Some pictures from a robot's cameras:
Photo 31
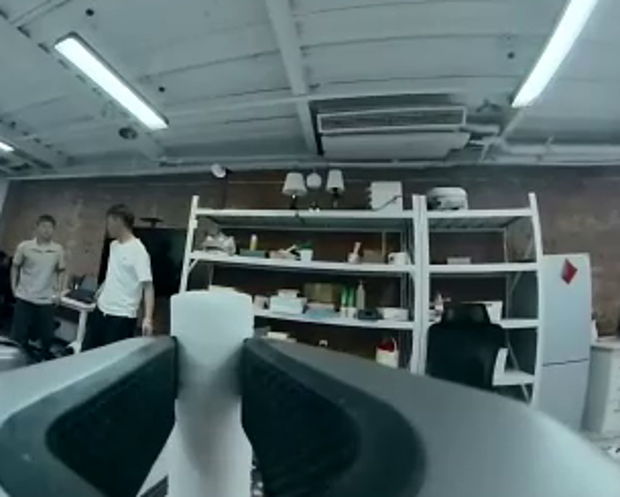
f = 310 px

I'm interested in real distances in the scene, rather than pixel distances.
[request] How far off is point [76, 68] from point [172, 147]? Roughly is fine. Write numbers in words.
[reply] five feet
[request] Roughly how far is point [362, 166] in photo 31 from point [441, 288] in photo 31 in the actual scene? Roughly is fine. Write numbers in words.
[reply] four feet
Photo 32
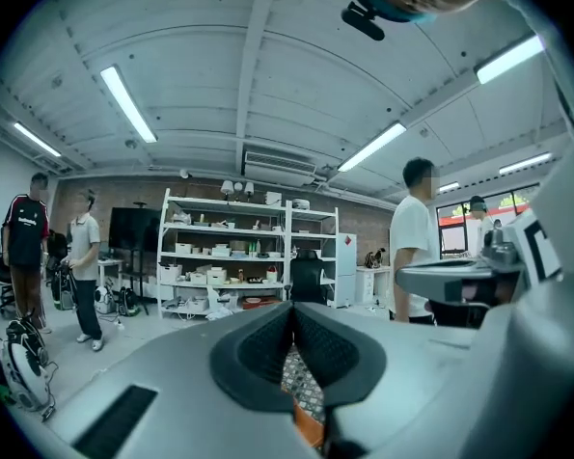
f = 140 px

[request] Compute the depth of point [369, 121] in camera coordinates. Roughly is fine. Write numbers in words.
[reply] five feet
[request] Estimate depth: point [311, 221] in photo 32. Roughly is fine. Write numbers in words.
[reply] ten feet
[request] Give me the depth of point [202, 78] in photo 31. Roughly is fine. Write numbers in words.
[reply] seven feet
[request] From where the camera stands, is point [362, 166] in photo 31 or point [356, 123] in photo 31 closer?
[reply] point [356, 123] in photo 31
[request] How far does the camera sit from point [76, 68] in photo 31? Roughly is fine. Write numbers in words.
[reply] six feet
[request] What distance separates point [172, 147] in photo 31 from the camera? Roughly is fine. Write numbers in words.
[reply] eleven feet
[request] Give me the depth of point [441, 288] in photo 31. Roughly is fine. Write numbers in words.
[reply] nine feet
